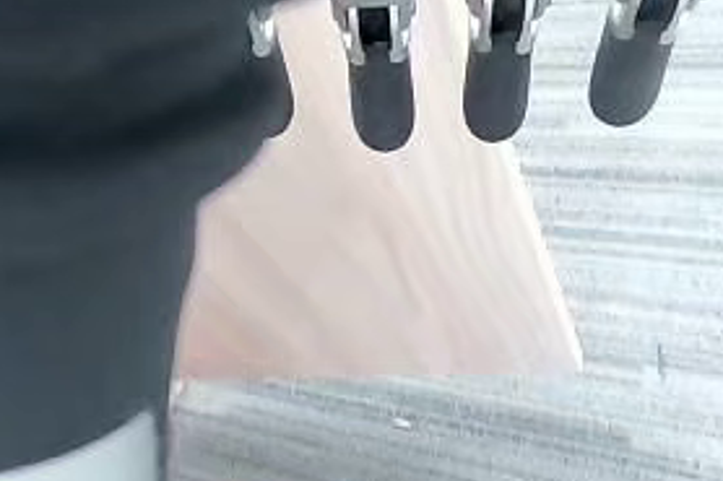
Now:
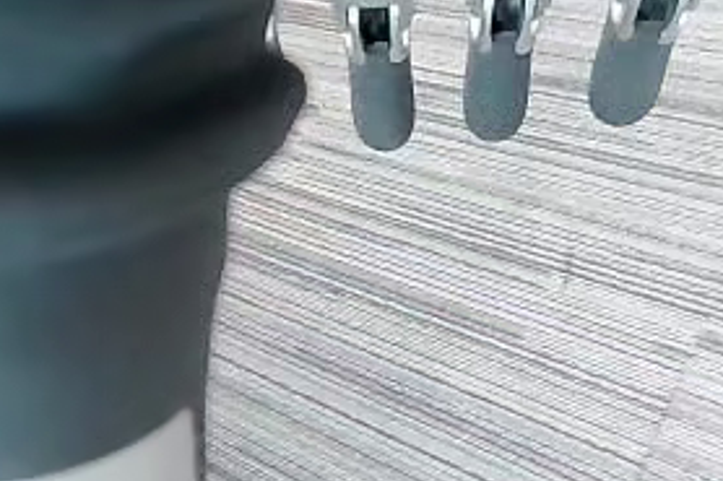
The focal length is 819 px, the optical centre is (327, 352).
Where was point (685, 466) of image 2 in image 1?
out of view
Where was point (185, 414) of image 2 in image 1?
on the gripper
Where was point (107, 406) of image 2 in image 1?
on the gripper
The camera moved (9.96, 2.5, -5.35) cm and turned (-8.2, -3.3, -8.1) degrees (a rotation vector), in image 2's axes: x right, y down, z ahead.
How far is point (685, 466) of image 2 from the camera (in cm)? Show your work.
In image 1: out of view, so can't triangulate
Estimated depth ~ 59.6 cm
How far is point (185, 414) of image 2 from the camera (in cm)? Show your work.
In image 1: it moves with the camera, so can't triangulate
Estimated depth ~ 7.6 cm
